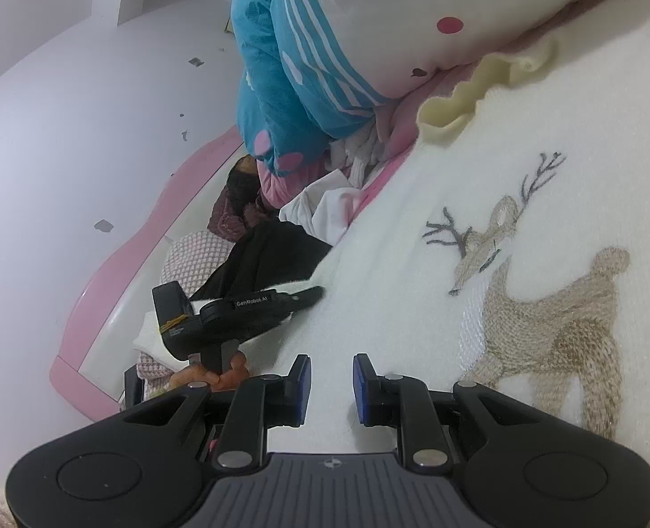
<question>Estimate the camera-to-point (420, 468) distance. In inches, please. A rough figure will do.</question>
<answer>2 in.</answer>
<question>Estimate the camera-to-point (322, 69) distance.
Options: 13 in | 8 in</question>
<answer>13 in</answer>
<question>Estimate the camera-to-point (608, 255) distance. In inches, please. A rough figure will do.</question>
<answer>3 in.</answer>
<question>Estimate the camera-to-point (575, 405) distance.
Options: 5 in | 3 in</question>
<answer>3 in</answer>
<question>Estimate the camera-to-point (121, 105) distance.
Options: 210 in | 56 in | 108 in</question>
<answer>56 in</answer>
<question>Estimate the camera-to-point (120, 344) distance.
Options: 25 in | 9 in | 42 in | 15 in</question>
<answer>42 in</answer>
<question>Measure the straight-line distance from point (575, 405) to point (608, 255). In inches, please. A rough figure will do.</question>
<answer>2 in.</answer>
